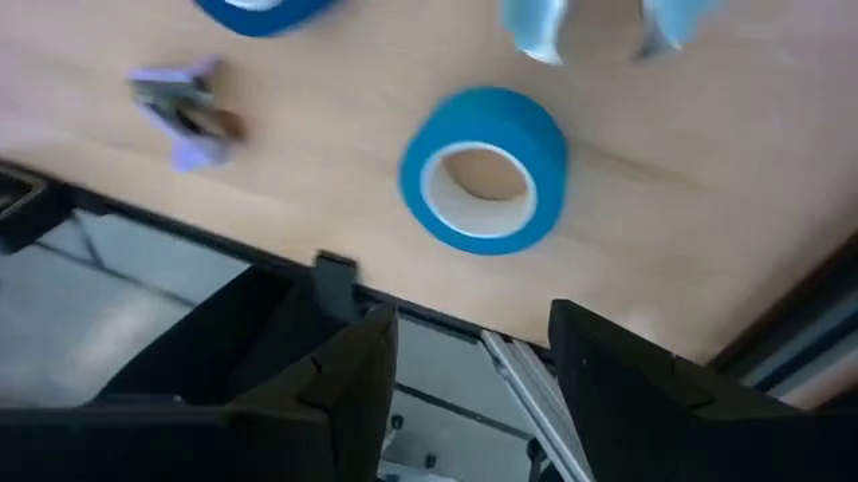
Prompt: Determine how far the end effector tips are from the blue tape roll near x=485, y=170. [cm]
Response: Roughly 10 centimetres.

